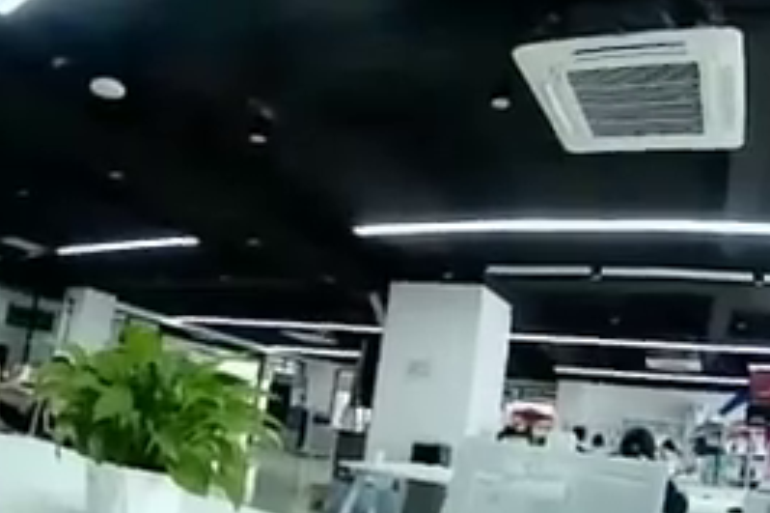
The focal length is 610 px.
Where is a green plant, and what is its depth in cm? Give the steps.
Position in the image: (137, 404)
Endpoints: (126, 466), (182, 354)
Span in pixels = √((182 − 126)² + (466 − 354)²) = 125 px
Real span ≈ 17.8 cm
Distance from the camera = focal length × real span / span in pixels = 610 × 17.8 / 125 = 86.9 cm
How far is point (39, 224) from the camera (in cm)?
505.0
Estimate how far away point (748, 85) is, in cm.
223.4
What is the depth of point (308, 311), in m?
5.29
